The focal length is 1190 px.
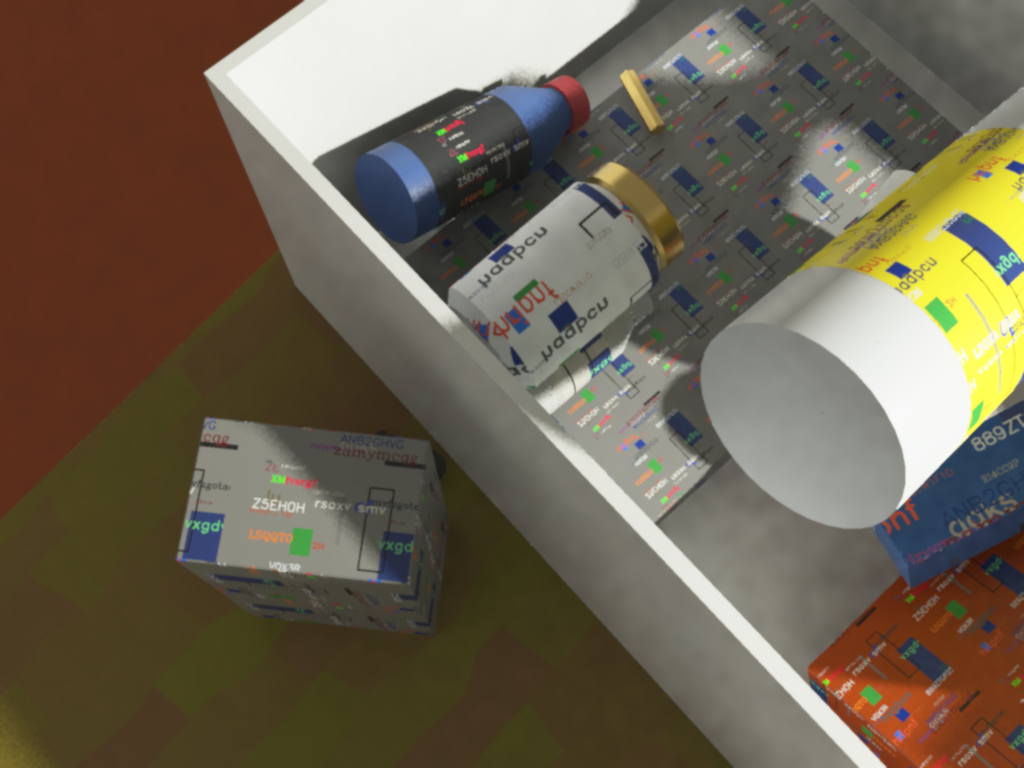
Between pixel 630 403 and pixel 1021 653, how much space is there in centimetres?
22.1

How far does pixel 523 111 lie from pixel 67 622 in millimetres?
369

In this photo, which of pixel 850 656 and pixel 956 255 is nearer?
pixel 956 255

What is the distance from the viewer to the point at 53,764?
623mm

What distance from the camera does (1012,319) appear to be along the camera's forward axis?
42.3 centimetres

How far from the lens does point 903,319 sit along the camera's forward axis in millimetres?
404

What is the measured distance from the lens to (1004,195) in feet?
1.454

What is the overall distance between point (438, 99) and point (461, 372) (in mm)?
217

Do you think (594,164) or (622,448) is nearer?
(622,448)

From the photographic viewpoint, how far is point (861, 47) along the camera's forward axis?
696 mm

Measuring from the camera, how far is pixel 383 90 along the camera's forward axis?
1.984 ft

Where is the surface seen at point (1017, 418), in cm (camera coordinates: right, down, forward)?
(24.0, 1.6, 56.5)

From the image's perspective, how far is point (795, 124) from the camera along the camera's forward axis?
67.9 cm

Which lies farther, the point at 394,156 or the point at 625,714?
the point at 625,714

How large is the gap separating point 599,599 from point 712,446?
0.098 metres

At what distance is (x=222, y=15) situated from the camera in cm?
184.1

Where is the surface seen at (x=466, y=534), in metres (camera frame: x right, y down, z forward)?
(-0.025, 0.084, 0.662)

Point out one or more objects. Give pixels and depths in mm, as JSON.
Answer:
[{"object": "box", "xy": [318, 525], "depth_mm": 502}, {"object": "jar", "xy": [568, 272], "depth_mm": 533}]
